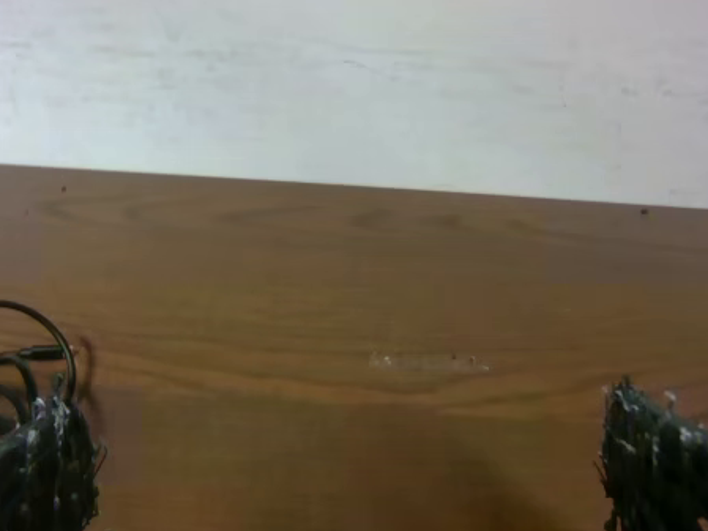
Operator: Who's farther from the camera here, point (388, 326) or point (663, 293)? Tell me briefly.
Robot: I'd go with point (663, 293).
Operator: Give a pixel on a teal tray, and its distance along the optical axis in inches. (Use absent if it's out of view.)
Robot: absent
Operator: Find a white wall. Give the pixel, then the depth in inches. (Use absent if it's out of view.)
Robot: (344, 76), 21.7 in
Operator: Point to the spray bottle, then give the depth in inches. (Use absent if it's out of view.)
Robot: absent
